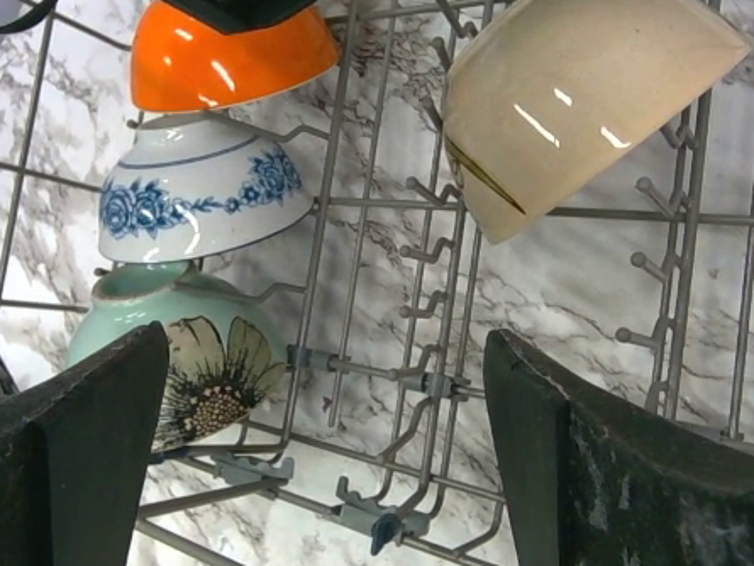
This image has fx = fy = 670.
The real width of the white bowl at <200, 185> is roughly 10 cm.
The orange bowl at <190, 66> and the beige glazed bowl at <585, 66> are 19 cm apart.
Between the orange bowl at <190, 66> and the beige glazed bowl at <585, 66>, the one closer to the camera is the beige glazed bowl.
